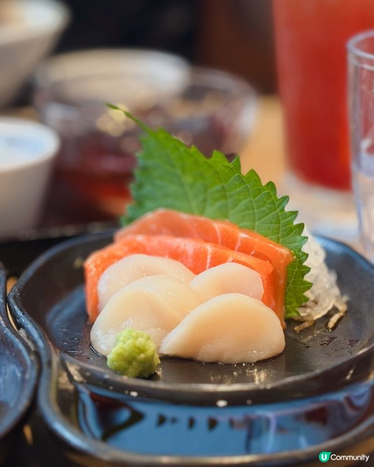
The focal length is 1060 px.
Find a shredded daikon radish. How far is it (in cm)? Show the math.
Position in the image: (321, 284)
Edge pixels: (307, 232), (325, 314)
Size in the image = √((325 - 307)² + (314 - 232)²) = 84 px
Real size ≈ 3.0 cm
Depth = focal length · real size / size in the image = 1060 · 3.0 / 84 = 37.9 cm
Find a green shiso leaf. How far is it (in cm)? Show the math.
Position in the image: (216, 198)
Edge pixels: (111, 107), (306, 256)
Size in the image = √((306 - 111)² + (256 - 107)²) = 245 px
Real size ≈ 9.1 cm
Depth = focal length · real size / size in the image = 1060 · 9.1 / 245 = 39.4 cm
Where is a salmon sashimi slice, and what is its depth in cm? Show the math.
Position in the image: (177, 251)
Edge pixels: (84, 264), (269, 263)
Size in the image = √((269 - 84)² + (264 - 263)²) = 185 px
Real size ≈ 6.6 cm
Depth = focal length · real size / size in the image = 1060 · 6.6 / 185 = 37.8 cm
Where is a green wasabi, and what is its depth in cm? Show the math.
Position in the image: (133, 354)
Edge pixels: (115, 342), (155, 368)
Size in the image = √((155 - 115)² + (368 - 342)²) = 48 px
Real size ≈ 1.5 cm
Depth = focal length · real size / size in the image = 1060 · 1.5 / 48 = 33.1 cm
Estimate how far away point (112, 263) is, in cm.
38.0
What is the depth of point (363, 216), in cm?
42.7
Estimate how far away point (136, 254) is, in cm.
37.3
